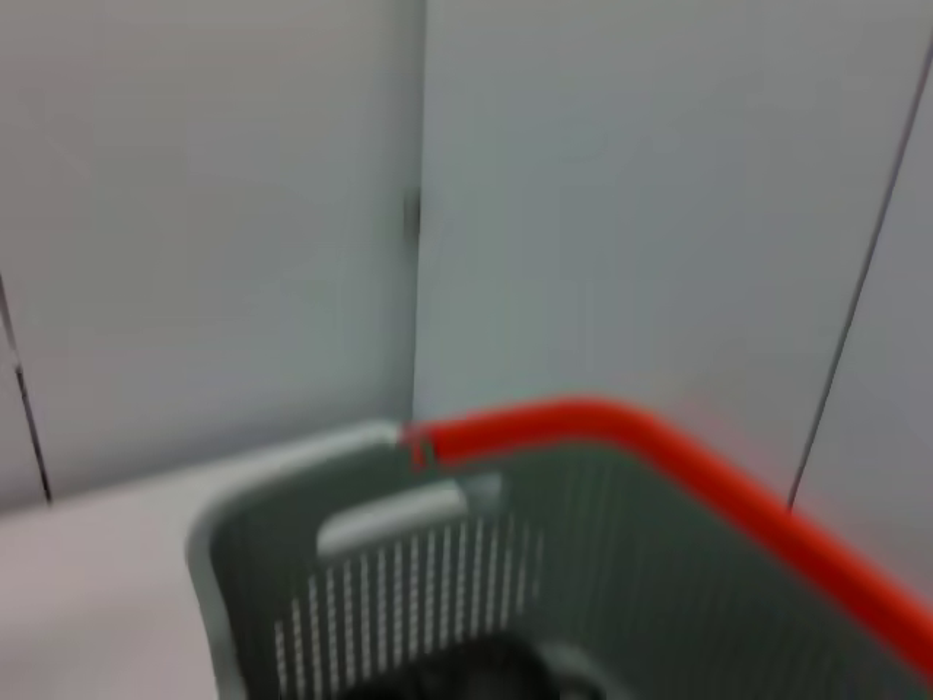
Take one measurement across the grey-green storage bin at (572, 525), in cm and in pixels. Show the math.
True span ≈ 29.7 cm
Opposite edges: (188, 550), (843, 550)
Apparent span = 843 - 188 = 655 px
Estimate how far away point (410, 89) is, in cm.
66.4
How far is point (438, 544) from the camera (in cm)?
50.6
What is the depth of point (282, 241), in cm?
66.4
